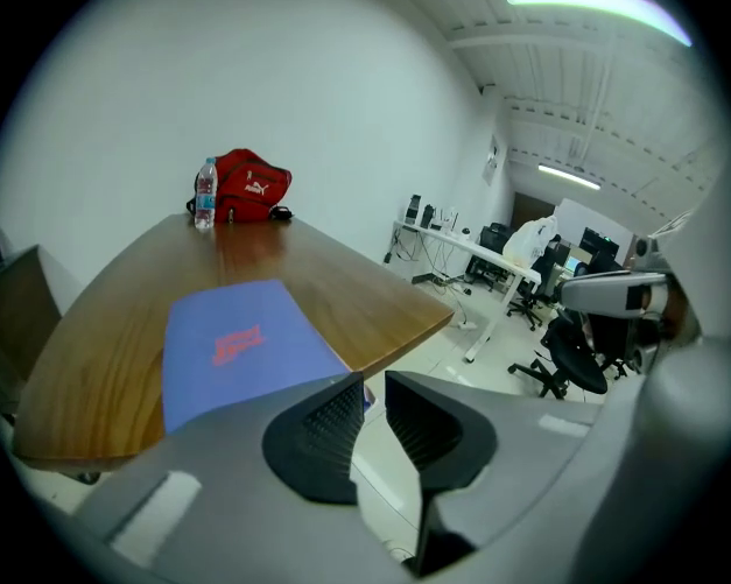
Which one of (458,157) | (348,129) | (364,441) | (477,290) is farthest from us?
(477,290)

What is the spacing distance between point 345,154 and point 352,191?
24.1 centimetres

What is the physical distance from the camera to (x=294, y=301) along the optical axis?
0.701 feet

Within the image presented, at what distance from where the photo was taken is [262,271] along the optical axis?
0.884 feet

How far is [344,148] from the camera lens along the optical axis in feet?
2.84

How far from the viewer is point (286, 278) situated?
0.27 m

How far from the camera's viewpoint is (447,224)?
126.0 centimetres

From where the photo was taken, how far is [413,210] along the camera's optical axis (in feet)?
4.37

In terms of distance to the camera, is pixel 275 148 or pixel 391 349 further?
pixel 275 148

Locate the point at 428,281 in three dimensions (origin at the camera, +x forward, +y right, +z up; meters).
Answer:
(2.204, 0.818, 0.136)

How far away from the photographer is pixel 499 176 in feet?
6.78

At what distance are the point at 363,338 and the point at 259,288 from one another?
6.03 inches

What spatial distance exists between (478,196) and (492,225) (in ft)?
3.29

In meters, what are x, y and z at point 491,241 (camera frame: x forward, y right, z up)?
(2.554, 2.145, 0.851)

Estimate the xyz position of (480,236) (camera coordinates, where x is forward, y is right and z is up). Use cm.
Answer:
(262.0, 198.2, 95.9)

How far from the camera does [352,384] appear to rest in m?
0.09

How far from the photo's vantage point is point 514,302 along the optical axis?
2210mm

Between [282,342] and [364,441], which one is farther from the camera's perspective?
[364,441]

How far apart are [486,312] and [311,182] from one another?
7.536 feet

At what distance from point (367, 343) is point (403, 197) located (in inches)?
59.12

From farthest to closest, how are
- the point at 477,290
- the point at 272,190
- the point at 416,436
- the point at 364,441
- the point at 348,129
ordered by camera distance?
the point at 477,290
the point at 348,129
the point at 364,441
the point at 272,190
the point at 416,436

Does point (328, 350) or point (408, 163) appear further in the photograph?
point (408, 163)

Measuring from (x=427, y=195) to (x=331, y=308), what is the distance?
1.77 m
